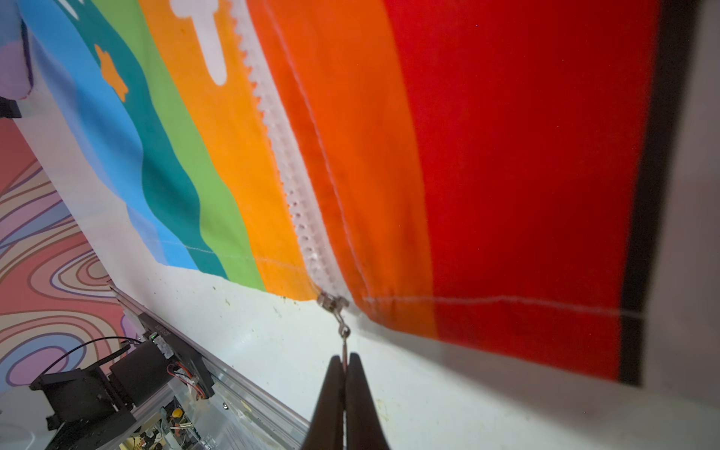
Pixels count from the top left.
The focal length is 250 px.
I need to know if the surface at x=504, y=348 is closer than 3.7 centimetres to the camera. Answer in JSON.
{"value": false}

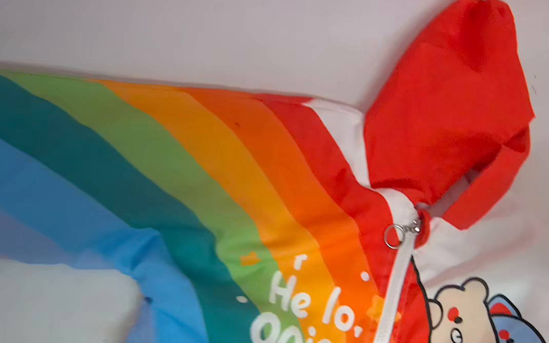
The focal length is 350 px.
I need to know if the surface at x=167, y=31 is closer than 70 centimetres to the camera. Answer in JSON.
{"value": true}

